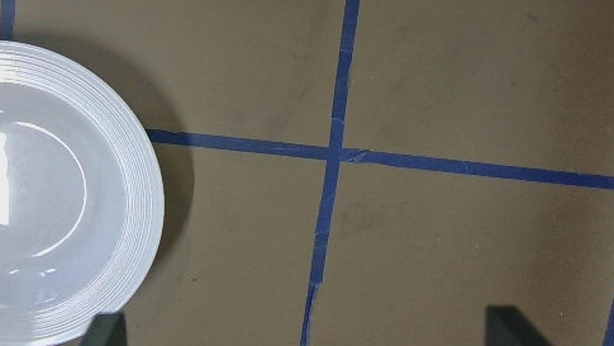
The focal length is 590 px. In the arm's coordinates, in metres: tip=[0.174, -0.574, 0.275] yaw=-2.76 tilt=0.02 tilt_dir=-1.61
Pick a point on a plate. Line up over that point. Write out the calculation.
Plate: at (6, 185)
Spot straight below the gripper: (273, 152)
Error right in the image ≈ -0.197 m
Error up in the image ≈ -0.018 m
Image right, in the arm's axes = (cos(yaw), sin(yaw)) = (cos(-2.76), sin(-2.76)) = (-0.928, -0.372)
Image up, in the arm's axes = (-sin(yaw), cos(yaw)) = (0.372, -0.928)
Move = error right × image right + error up × image up = -0.197 × (-0.928, -0.372) + (-0.018) × (0.372, -0.928) = (0.176, 0.090) m
New position = tip + move = (0.174, -0.574) + (0.176, 0.090) = (0.350, -0.484) m
Length of the move = √(0.176² + 0.090²) = 0.198 m
Lined up to begin with (within 0.02 m)? 0.198 ≥ 0.02, so no
